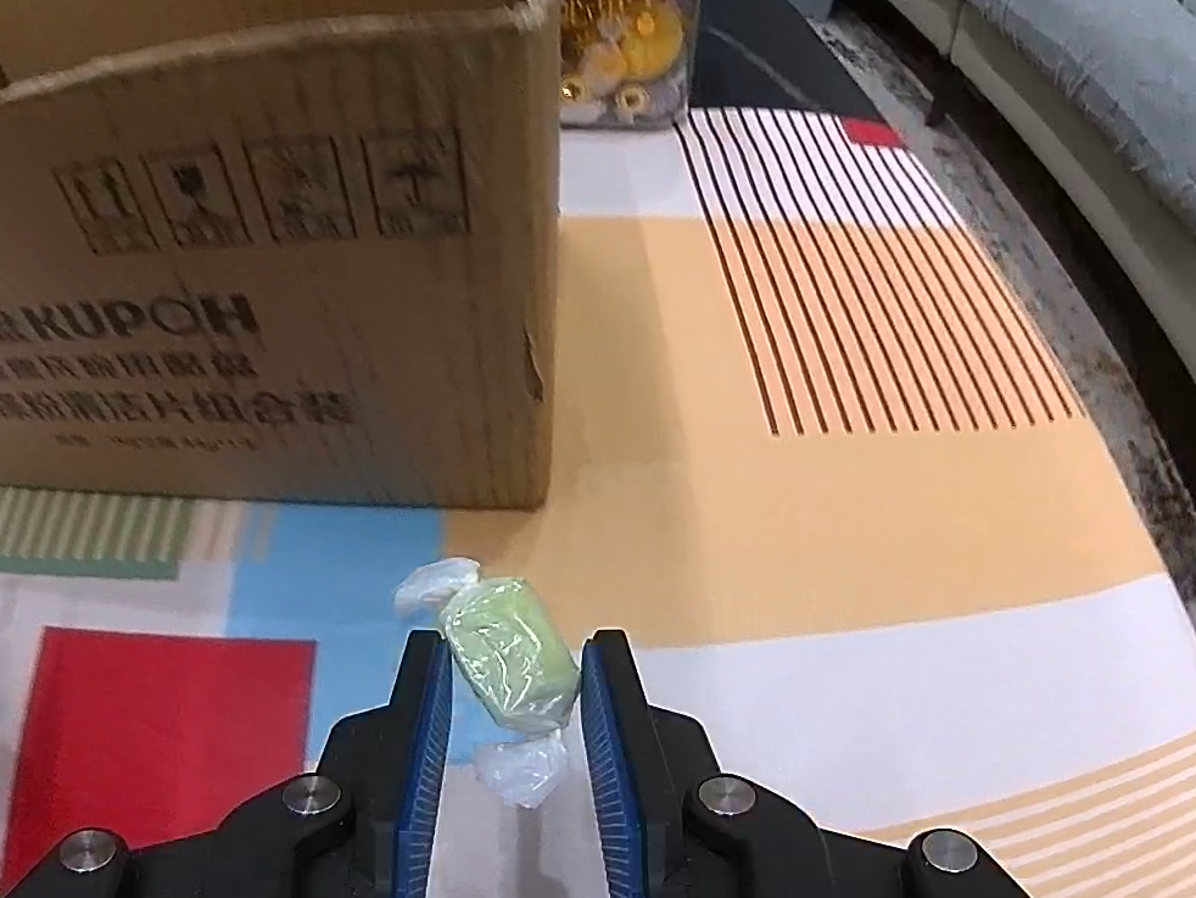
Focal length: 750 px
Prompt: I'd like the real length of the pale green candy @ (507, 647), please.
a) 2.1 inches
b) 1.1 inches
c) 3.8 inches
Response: b) 1.1 inches

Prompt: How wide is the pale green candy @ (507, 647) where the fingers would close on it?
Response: 0.6 inches

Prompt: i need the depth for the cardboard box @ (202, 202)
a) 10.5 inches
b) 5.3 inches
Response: b) 5.3 inches

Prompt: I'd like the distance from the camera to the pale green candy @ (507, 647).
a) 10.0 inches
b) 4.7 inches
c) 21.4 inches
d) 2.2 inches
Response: b) 4.7 inches

